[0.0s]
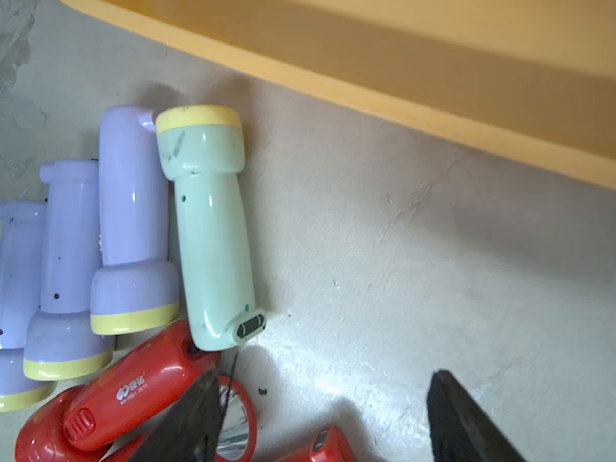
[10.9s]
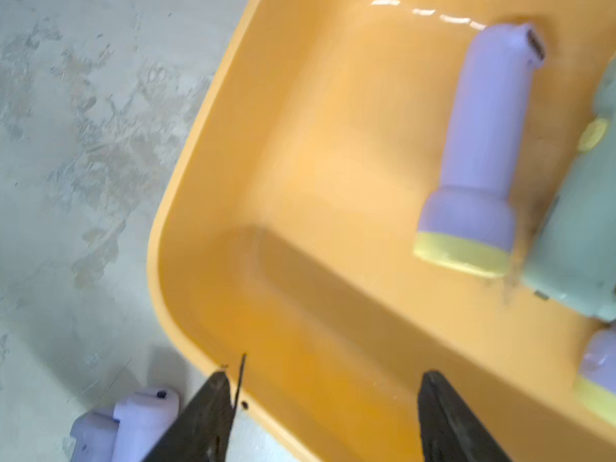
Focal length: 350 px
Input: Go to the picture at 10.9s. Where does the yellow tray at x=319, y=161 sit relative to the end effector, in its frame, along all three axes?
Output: 0.6 centimeters left, then 0.3 centimeters up, then 16.5 centimeters forward
